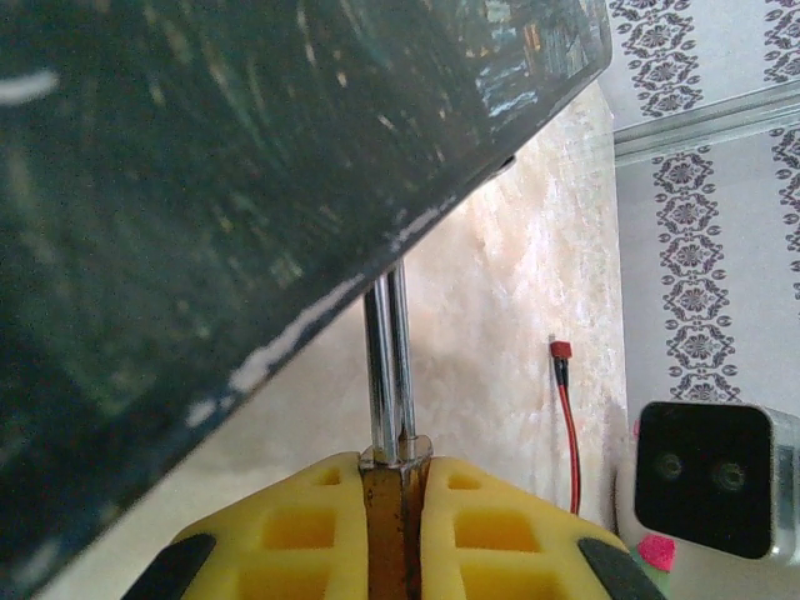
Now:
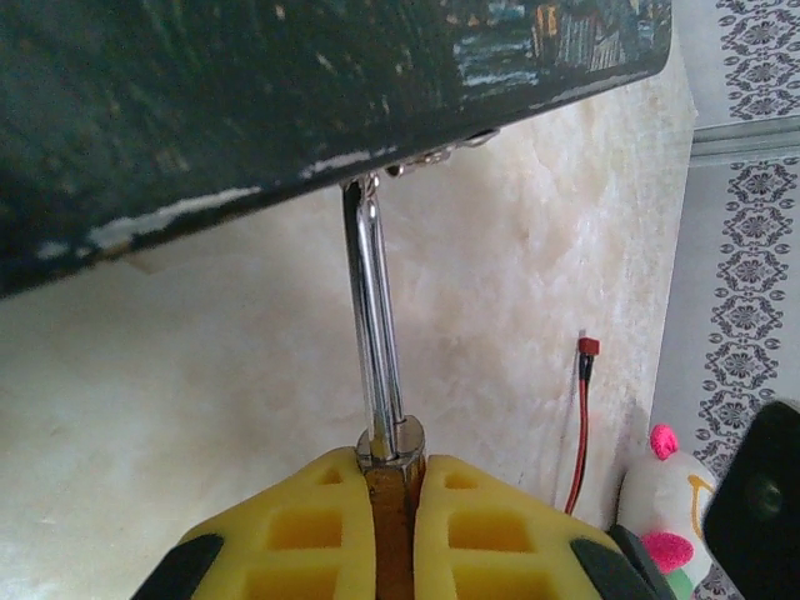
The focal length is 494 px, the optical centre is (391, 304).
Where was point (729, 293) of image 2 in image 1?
[675, 279]
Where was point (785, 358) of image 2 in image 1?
[739, 332]
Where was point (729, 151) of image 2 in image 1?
[648, 148]
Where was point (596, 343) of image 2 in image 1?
[567, 345]
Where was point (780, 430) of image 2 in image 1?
moved
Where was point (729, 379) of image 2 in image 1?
[692, 362]
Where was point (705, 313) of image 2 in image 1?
[657, 301]
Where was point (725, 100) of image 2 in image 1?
[636, 101]
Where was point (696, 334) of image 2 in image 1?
[653, 323]
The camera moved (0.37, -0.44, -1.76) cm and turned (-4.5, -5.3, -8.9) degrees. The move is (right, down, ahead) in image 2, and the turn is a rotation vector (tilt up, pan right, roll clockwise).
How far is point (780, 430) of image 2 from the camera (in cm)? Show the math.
Match in image 1: it moved, so can't triangulate
Estimated depth: about 10.4 cm
